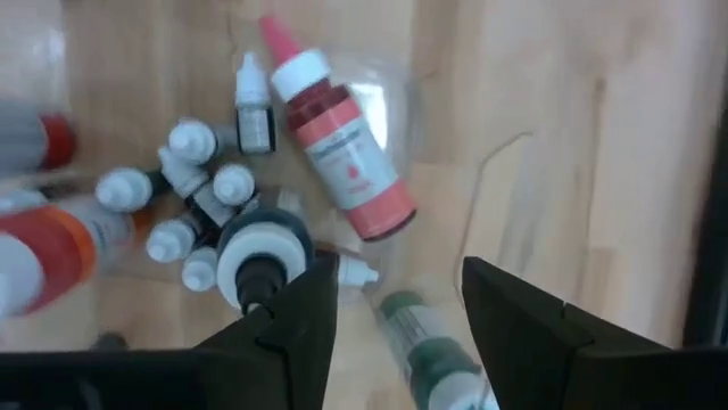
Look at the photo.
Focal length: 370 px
Q1. If I add a logo on one half, which half makes it overlap the small white-capped bottle at pixel (254,109), right or left?
A1. left

Q2. Treating the image as a 2D array with row 0 at the bottom, is the red cap at pixel (284,46) in a lower-numbered row than the small white-capped bottle at pixel (254,109)?
A2. no

